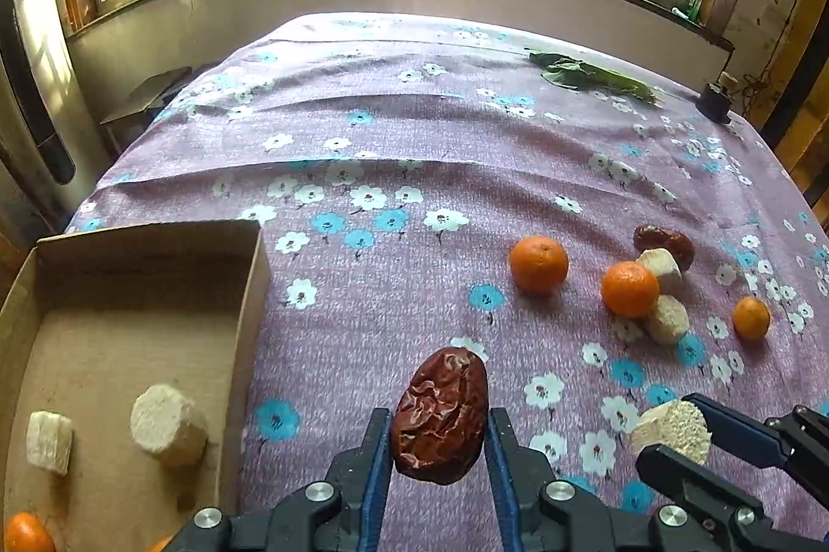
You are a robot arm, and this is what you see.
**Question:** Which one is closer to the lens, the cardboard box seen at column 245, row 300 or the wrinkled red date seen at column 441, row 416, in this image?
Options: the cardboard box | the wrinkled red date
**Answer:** the wrinkled red date

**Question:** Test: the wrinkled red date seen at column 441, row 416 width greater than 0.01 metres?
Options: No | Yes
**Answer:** Yes

